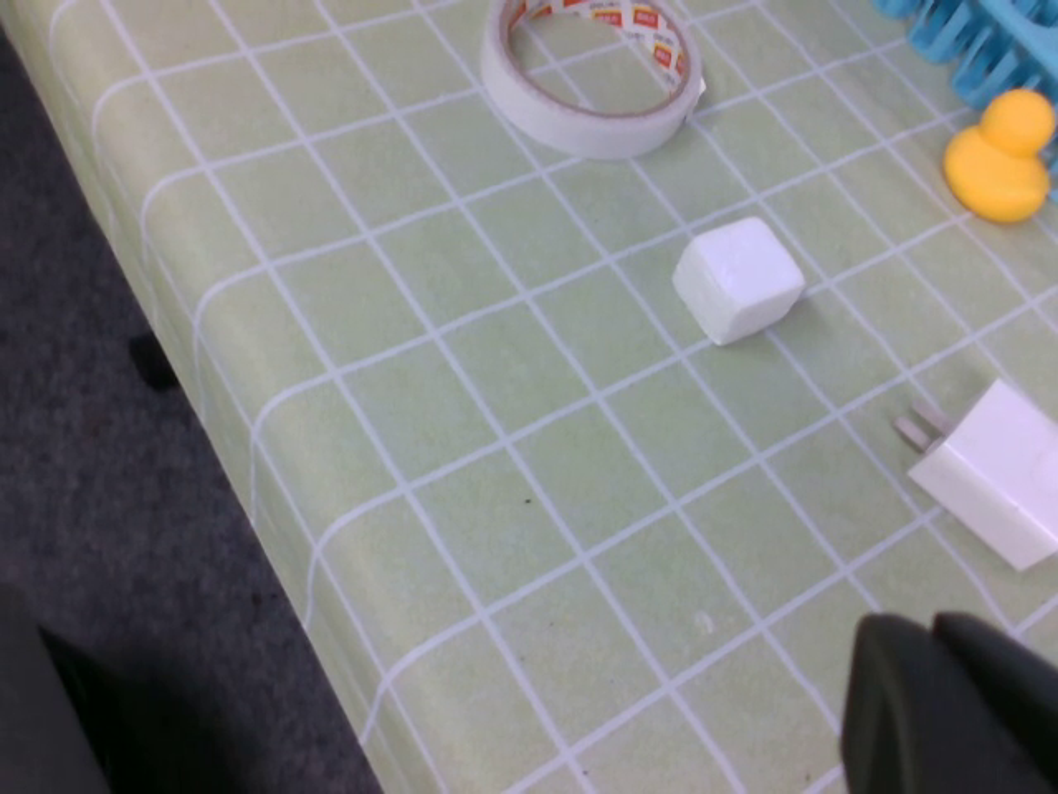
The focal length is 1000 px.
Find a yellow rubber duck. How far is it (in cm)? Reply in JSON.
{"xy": [994, 166], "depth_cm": 44.4}
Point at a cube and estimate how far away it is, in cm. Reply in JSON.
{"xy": [736, 280], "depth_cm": 37.1}
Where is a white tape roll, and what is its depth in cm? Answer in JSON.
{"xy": [586, 133], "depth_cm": 41.2}
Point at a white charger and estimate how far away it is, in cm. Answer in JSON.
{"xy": [989, 467], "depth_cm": 35.3}
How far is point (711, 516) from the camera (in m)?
0.352
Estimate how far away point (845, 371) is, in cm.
39.8
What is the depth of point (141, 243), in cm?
38.9
